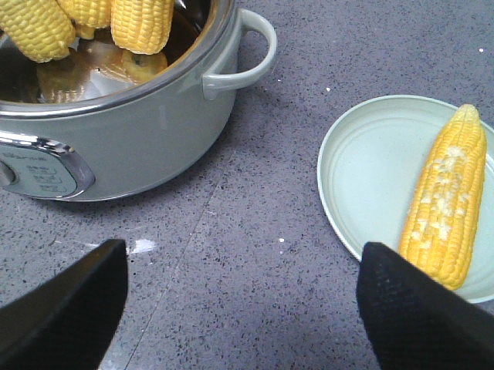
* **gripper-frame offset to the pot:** Left by 3.3in, up by 0.2in, forward by 5.3in.
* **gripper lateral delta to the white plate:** Right by 5.0in.
